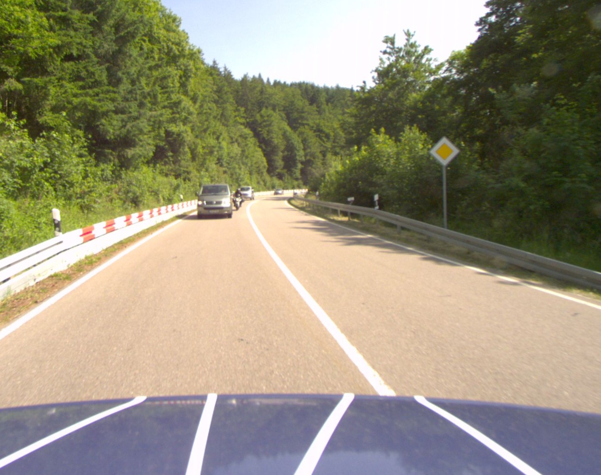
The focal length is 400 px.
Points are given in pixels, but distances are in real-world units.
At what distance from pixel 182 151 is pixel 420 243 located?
3714 centimetres

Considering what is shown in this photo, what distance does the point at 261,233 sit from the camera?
1492cm

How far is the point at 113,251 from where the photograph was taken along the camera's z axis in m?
10.4

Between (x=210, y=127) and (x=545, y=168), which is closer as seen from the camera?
(x=545, y=168)

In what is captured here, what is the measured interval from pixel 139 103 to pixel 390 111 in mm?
44700

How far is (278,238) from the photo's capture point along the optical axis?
43.5ft

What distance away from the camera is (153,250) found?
427 inches

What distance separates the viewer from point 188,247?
37.3 ft

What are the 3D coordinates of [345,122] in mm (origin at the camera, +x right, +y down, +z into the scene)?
(6777, -18862, 67677)

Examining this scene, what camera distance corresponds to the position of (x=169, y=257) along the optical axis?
9670mm

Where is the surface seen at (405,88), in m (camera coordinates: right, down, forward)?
(13.22, -19.88, 55.82)

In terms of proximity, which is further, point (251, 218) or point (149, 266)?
point (251, 218)

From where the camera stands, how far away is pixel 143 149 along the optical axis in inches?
936

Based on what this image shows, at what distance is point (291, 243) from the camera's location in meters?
12.2

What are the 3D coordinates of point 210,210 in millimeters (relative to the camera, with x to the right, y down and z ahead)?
(-4872, -1430, 20782)

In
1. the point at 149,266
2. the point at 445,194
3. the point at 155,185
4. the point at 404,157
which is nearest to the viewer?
the point at 149,266

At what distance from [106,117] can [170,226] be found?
239 inches

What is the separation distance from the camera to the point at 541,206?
11773 mm

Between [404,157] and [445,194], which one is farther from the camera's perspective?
[404,157]

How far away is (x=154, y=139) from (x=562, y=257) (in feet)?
80.7

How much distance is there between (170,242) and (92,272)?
4.56 metres

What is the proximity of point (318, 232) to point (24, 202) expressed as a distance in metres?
10.1

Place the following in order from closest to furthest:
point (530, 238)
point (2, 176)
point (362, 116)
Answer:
point (2, 176) → point (530, 238) → point (362, 116)
